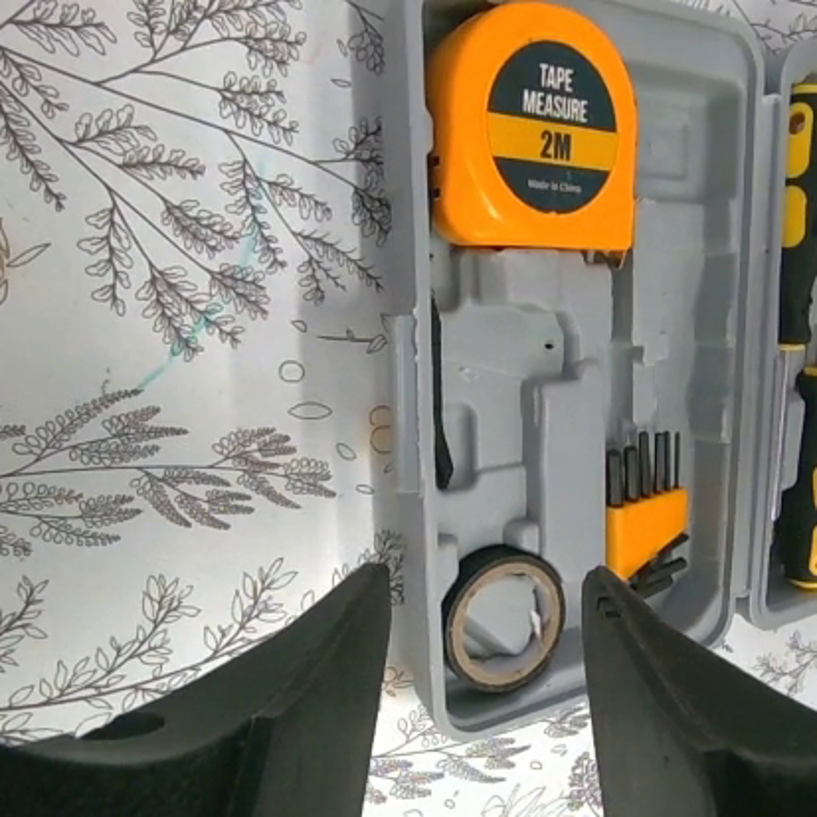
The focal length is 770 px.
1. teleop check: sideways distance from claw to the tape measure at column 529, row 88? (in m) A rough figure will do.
Approximately 0.01 meters to the right.
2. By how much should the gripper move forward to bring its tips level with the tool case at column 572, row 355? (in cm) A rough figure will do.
That'd be 9 centimeters.
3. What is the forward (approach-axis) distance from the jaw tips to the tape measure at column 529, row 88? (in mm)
About 111 millimeters along the axis.
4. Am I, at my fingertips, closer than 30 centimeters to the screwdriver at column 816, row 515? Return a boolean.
true
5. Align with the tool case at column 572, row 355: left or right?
It's right for the tool case at column 572, row 355.
